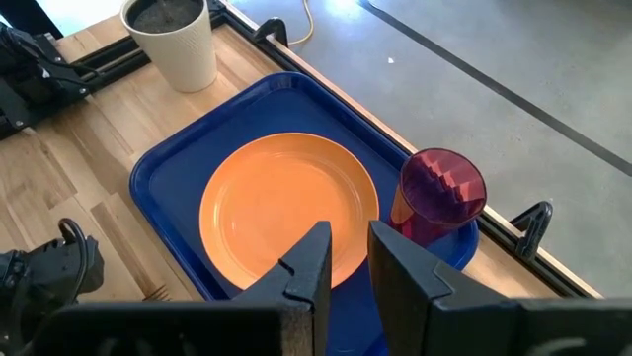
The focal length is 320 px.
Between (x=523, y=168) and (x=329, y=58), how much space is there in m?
1.23

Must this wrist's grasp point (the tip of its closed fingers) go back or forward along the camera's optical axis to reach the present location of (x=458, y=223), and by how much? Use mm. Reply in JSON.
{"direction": "forward", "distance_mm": 208}

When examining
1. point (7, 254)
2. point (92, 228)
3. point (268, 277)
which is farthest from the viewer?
point (92, 228)

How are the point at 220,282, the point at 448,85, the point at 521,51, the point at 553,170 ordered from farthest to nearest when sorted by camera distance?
the point at 521,51 > the point at 448,85 > the point at 553,170 > the point at 220,282

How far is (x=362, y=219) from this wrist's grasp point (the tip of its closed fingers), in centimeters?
35.6

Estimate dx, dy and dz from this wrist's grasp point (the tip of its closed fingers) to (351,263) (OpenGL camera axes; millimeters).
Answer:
(27, -91, -307)

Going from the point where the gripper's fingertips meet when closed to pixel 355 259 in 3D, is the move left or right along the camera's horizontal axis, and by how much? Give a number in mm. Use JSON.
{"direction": "right", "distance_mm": 33}

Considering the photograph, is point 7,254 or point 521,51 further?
point 521,51

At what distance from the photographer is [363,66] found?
1919mm

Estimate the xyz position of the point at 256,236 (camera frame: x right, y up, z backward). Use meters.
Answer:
(-0.094, -0.082, -0.457)

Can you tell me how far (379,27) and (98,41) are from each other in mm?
1818

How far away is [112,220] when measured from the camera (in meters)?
0.47

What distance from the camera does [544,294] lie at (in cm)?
43.0

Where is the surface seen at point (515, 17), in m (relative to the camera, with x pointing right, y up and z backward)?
(1.332, 1.114, -2.187)

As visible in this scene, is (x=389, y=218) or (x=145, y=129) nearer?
(x=389, y=218)

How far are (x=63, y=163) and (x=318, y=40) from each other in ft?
5.85

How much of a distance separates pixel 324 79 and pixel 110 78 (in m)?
0.41

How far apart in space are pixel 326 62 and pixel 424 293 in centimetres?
200.1

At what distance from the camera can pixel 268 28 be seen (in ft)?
2.11

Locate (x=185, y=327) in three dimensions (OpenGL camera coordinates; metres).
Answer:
(-0.015, -0.016, -0.035)

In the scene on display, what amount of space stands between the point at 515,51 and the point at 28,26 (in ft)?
7.70

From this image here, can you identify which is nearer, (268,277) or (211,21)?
(268,277)

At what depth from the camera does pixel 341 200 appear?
1.590ft

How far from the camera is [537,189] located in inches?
60.38

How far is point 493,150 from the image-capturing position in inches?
64.46

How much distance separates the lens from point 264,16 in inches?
84.16

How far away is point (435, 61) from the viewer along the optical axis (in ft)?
6.42
